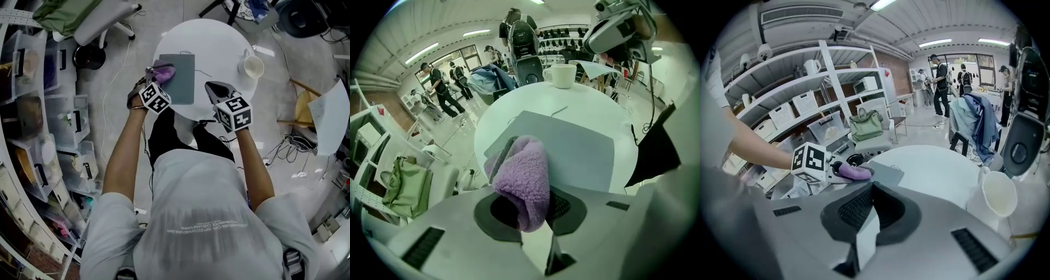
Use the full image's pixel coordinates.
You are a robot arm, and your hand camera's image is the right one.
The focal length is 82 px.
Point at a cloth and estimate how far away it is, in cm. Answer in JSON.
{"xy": [853, 173], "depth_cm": 25.1}
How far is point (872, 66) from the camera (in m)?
1.392
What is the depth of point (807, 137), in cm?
79.6
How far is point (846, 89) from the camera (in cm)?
156.0
